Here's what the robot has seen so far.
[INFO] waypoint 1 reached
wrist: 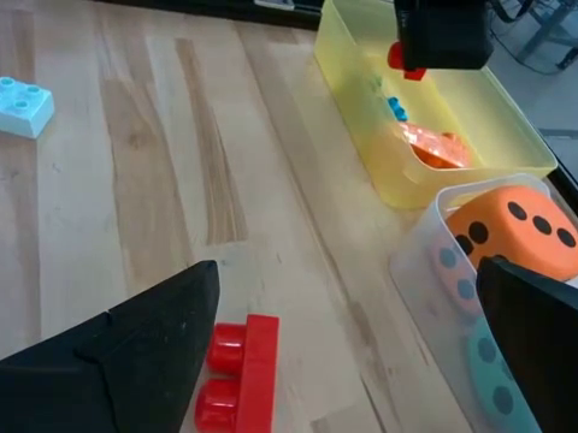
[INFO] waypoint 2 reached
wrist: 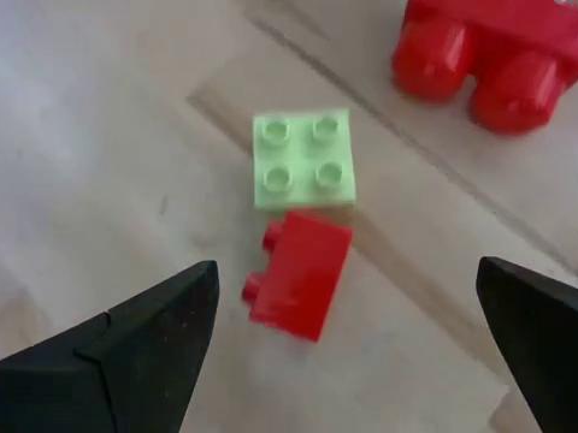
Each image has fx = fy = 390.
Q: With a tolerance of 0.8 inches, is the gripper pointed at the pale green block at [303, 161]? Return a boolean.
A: false
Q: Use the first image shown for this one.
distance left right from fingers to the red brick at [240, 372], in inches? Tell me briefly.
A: Just about 2.1 inches to the left.
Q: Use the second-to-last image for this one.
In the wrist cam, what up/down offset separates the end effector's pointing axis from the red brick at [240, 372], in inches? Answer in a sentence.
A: Moving 3.8 inches down aligns it.
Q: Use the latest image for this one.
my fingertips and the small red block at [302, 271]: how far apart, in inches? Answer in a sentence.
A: The fingertips are 0.7 inches from the small red block at [302, 271].
